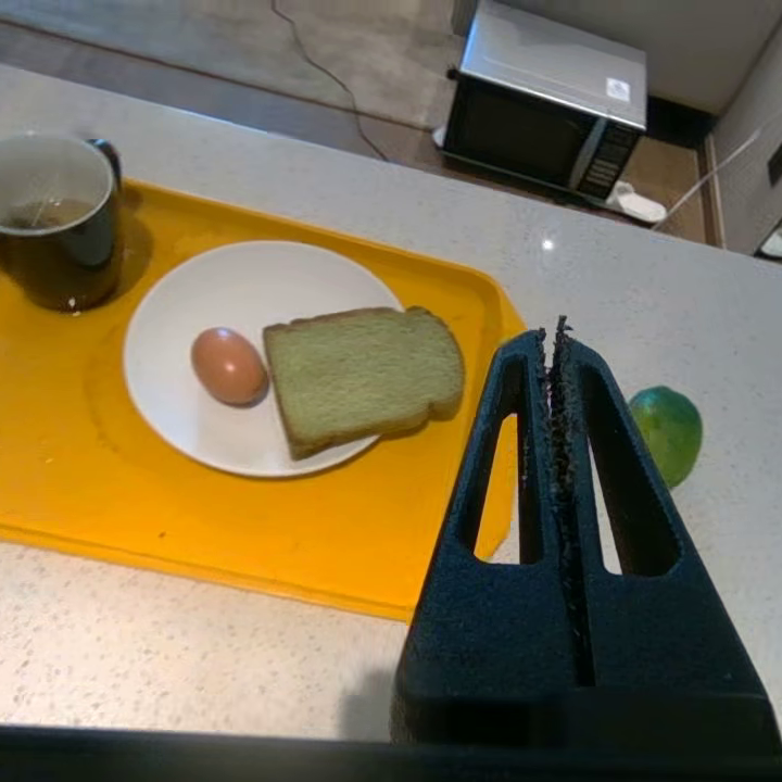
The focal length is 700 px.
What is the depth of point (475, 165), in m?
1.915
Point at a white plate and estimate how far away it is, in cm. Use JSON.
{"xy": [251, 286], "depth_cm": 53.2}
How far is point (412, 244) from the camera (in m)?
0.611
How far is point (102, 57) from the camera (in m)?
1.773
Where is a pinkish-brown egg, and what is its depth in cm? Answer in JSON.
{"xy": [227, 362], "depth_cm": 46.1}
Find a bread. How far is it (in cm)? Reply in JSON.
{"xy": [367, 373], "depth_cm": 49.0}
